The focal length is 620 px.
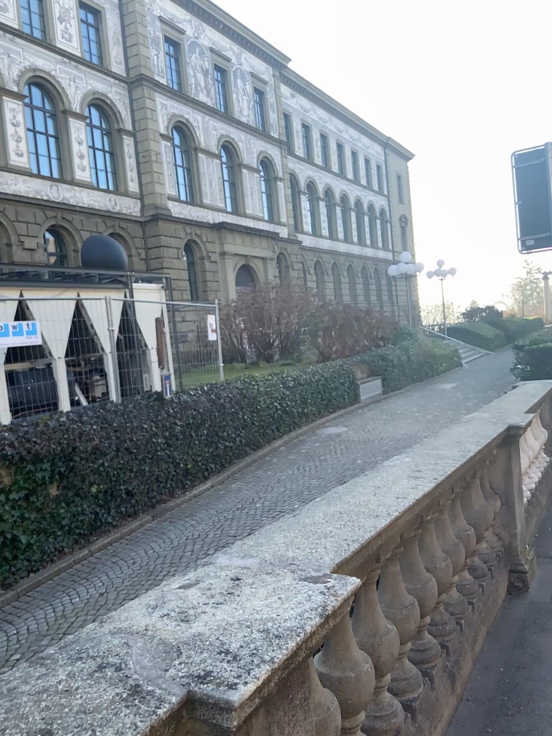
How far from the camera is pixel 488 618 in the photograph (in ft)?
10.7

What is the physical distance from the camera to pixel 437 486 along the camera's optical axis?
2.22 metres

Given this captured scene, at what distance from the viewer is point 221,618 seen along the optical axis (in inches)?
46.2

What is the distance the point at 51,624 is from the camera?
1232mm

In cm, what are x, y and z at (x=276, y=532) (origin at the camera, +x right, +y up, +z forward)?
(0, -47, 168)

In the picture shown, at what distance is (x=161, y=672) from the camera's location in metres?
1.00

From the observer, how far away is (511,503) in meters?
3.86

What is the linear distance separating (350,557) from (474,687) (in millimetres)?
1546

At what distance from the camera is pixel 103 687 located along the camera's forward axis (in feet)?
3.16

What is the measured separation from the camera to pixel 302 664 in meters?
1.31

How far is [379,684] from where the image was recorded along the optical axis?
2.10m

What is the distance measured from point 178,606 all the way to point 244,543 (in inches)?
16.0

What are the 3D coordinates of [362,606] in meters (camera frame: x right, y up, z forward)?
(0.29, -0.82, 2.05)

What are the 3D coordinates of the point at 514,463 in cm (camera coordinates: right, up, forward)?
(152, -65, 391)
